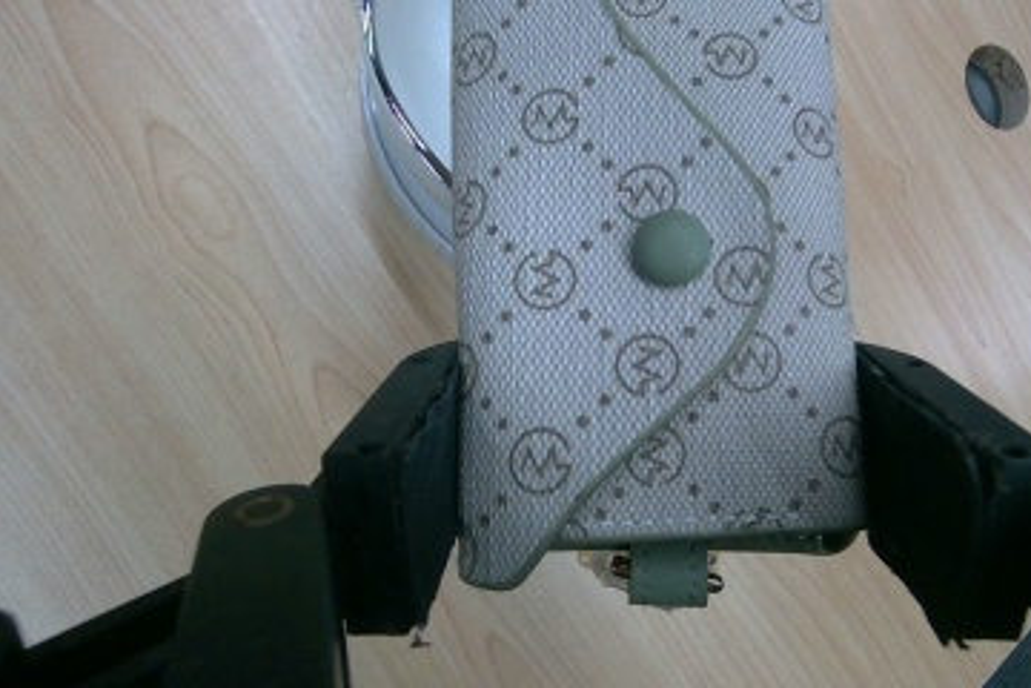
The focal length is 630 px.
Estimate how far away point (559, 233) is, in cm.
8.6
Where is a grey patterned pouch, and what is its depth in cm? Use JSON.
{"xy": [648, 270], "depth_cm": 8.4}
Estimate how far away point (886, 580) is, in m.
0.292
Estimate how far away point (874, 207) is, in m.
0.310
